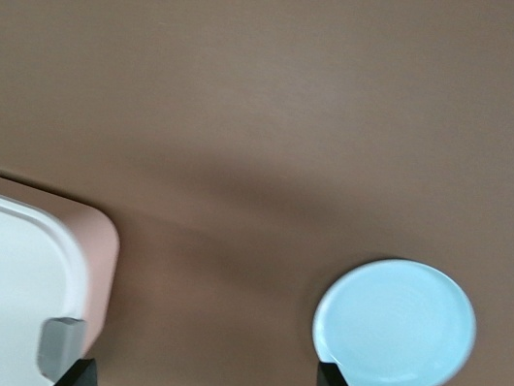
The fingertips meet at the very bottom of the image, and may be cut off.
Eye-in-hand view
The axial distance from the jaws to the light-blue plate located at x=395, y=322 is 288 mm.
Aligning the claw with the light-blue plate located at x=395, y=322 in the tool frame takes 211 mm right and 83 mm down.
